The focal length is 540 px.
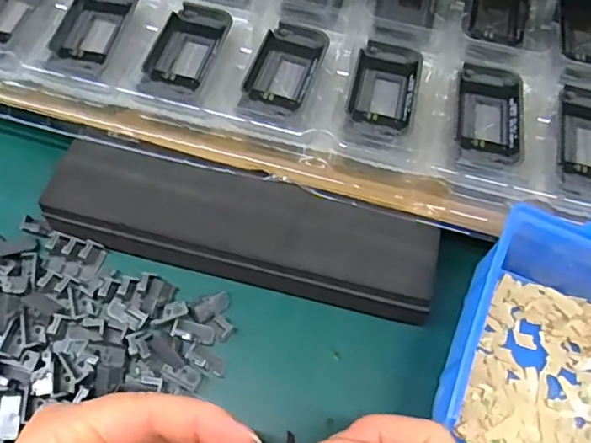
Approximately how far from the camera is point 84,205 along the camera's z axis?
0.979 feet

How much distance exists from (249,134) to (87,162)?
0.314 feet

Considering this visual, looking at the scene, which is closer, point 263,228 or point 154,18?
point 263,228

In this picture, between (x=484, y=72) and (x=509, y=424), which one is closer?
(x=509, y=424)

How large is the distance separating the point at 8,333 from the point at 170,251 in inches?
3.76

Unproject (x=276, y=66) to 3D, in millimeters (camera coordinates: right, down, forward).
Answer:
(-11, -92, 323)

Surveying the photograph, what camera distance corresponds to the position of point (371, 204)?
30.7 centimetres

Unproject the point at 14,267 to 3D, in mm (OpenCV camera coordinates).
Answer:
(-158, 26, 308)

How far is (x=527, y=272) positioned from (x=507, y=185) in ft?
0.201

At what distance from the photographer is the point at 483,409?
0.925 feet

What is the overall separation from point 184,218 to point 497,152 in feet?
0.577

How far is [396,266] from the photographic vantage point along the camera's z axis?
0.285 m

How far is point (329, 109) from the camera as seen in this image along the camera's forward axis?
0.306m

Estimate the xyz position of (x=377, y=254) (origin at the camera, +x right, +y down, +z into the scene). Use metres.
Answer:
(0.043, 0.018, 0.288)

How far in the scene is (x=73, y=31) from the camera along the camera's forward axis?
327 millimetres

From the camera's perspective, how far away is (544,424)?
28.1 centimetres

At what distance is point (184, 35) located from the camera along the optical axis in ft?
1.085

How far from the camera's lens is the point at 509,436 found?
0.275m

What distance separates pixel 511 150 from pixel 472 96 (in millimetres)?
42

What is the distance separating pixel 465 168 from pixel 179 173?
0.527ft

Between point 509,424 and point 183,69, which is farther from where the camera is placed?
point 183,69
